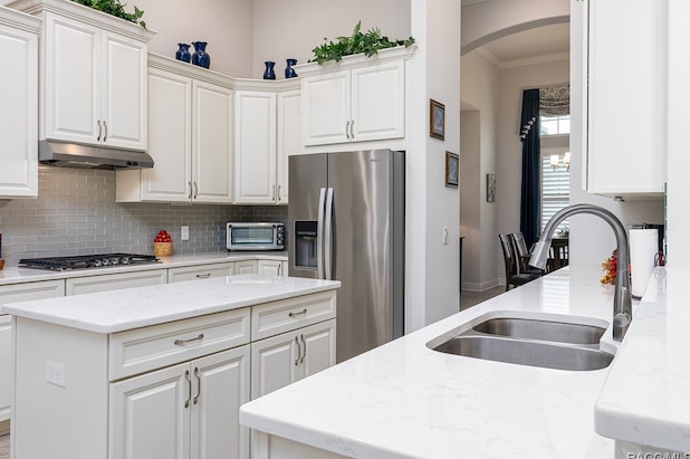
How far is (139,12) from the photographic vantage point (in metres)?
3.80

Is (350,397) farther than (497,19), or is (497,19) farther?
(497,19)

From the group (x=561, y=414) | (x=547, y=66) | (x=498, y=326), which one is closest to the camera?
(x=561, y=414)

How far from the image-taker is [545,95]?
8769 millimetres

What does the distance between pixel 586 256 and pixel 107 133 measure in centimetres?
345

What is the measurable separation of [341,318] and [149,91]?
232cm

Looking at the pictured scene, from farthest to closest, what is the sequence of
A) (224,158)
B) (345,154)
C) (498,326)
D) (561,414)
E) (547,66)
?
(547,66), (224,158), (345,154), (498,326), (561,414)

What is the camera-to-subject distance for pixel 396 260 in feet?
12.9

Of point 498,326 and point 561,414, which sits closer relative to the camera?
point 561,414

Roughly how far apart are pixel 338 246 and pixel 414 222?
0.62 m

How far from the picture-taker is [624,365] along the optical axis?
0.54 m

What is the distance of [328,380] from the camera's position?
112cm

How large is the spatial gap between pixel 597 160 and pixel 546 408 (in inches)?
59.0

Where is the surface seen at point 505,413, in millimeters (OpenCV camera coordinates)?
(284, 327, 929)

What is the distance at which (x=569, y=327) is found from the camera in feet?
6.14

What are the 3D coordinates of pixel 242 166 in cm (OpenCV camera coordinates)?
(-95, -58, 490)

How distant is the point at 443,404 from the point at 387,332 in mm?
2988

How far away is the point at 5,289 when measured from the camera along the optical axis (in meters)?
2.93

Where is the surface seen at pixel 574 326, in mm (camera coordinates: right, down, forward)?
(817, 346, 1863)

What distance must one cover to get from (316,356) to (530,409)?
1.79 meters

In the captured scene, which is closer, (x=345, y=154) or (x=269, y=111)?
(x=345, y=154)

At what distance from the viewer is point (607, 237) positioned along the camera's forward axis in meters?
3.47

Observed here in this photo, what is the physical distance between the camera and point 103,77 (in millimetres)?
3702
